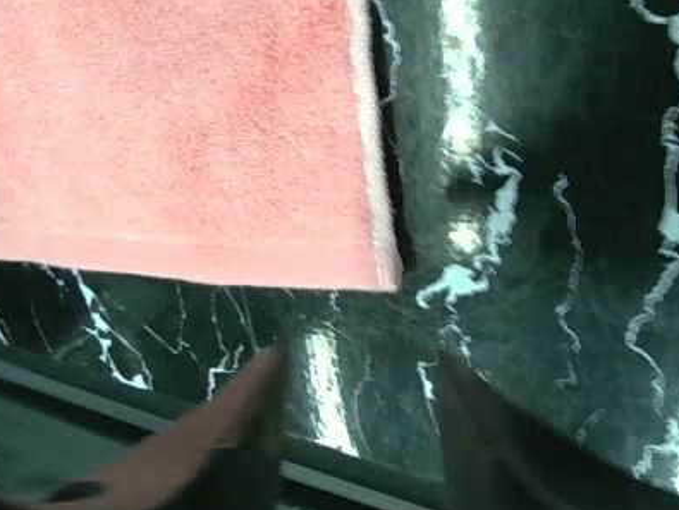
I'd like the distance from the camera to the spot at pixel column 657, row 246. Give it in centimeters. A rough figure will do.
15 cm

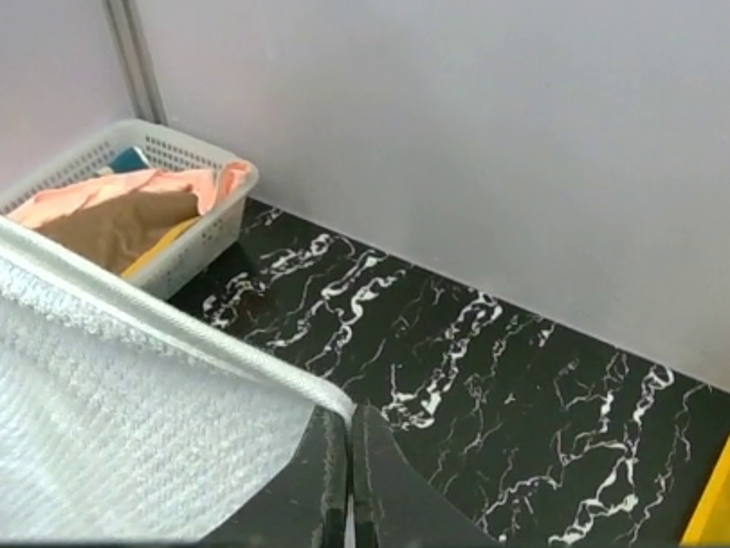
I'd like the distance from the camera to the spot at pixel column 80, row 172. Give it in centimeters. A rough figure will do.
95 cm

